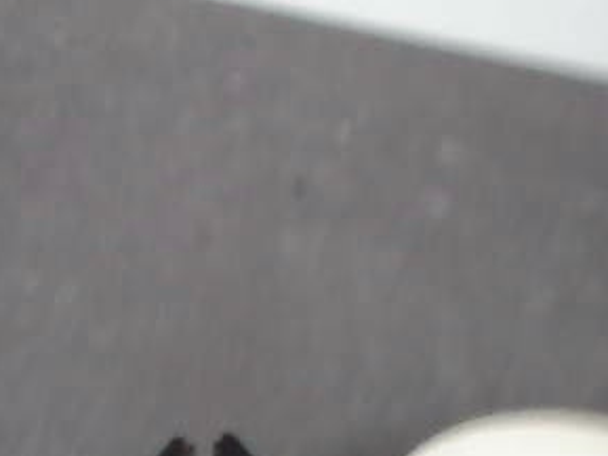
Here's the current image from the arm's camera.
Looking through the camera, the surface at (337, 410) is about 14.2 inches away.
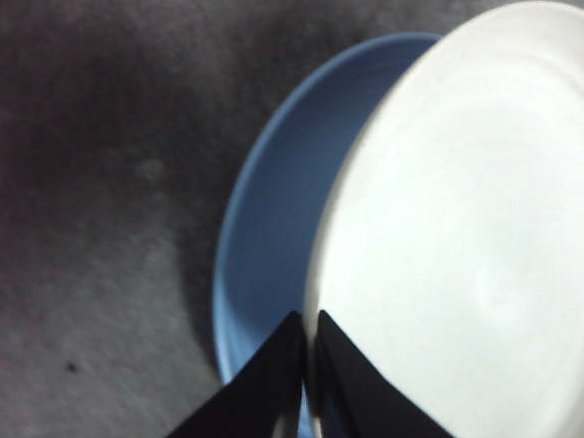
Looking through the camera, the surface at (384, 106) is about 4.5 inches away.
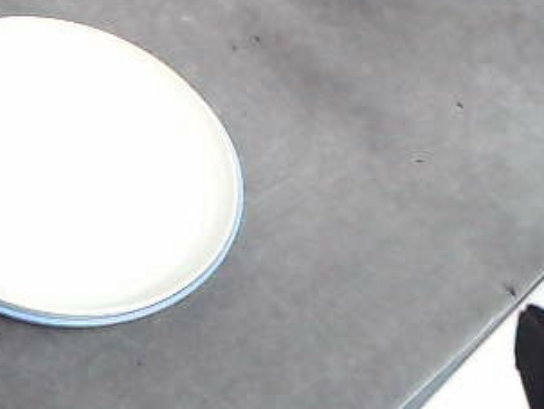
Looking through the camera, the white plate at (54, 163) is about 18.4 inches away.
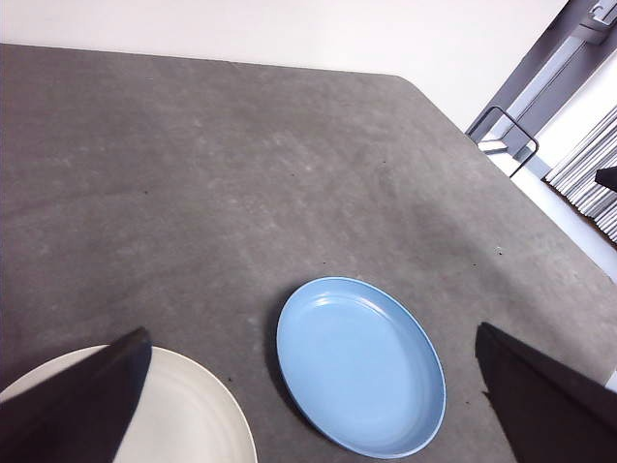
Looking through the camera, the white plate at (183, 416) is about 14.3 inches away.
